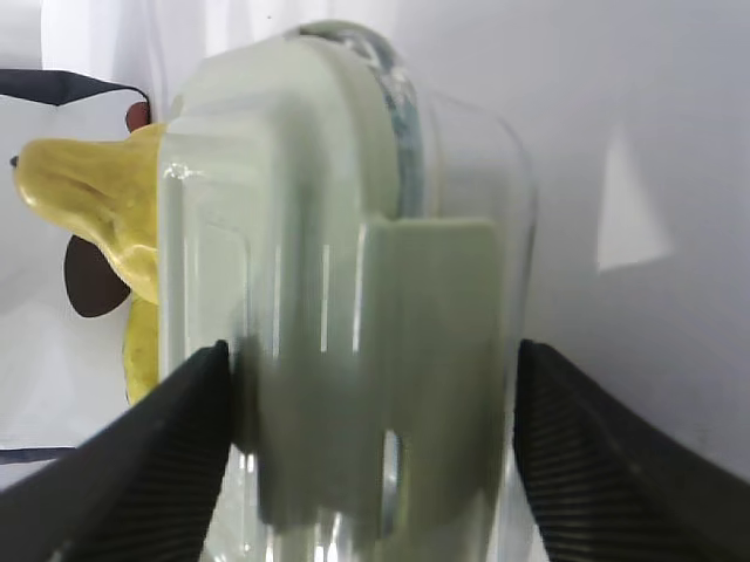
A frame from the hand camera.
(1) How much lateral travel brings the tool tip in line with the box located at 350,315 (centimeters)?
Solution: Left by 0.4 cm
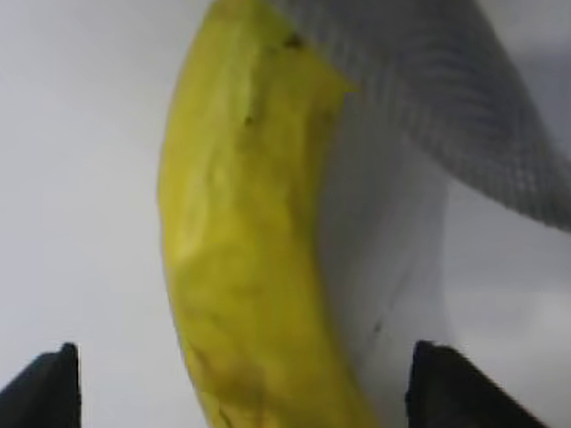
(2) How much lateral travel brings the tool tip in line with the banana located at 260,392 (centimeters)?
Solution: Right by 0.4 cm
